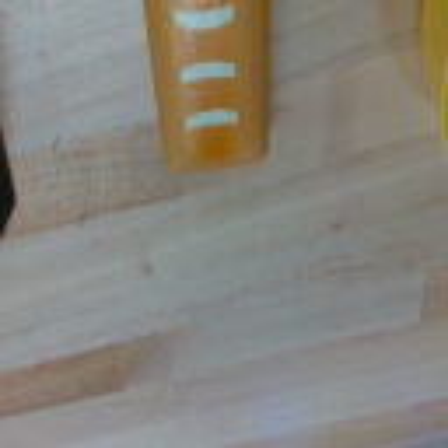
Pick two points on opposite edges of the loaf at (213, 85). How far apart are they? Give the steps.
Real span ≈ 4.6 cm
Opposite edges: (155, 85), (267, 85)
Apparent span = 267 - 155 = 112 px
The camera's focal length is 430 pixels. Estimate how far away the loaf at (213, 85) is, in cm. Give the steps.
Distance = focal length · real span / apparent span = 430 · 4.6 / 112 = 17.7 cm
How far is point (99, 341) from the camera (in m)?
0.28
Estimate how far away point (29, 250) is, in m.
0.24
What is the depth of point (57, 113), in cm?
20.3
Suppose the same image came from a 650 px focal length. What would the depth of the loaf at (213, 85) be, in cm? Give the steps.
Distance = focal length · real span / apparent span = 650 · 4.6 / 112 = 26.7 cm
